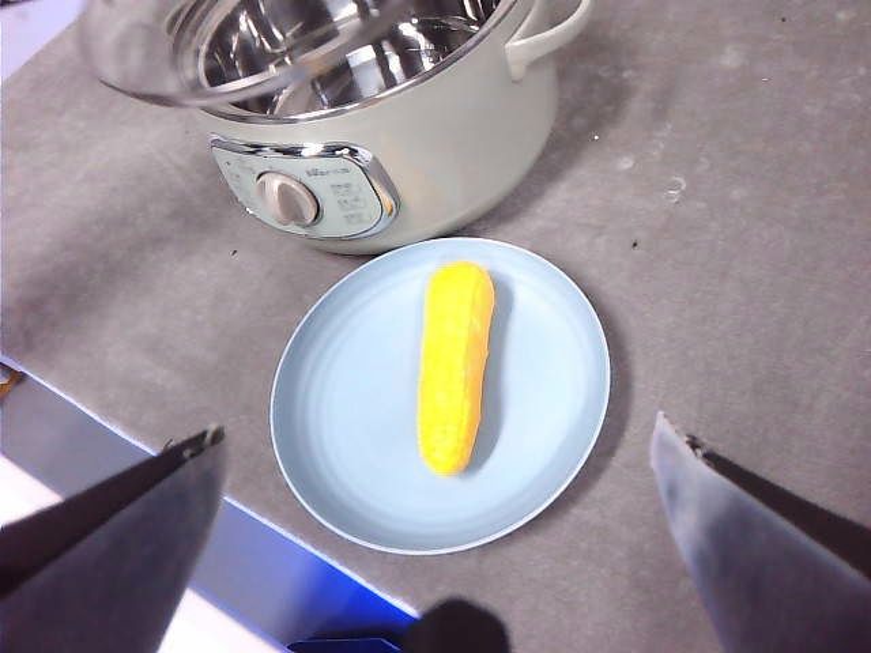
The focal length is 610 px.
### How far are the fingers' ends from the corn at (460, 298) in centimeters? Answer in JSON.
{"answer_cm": 23.5}

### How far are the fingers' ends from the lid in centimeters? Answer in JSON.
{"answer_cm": 44.3}

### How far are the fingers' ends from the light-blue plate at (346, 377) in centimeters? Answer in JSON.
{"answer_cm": 27.0}

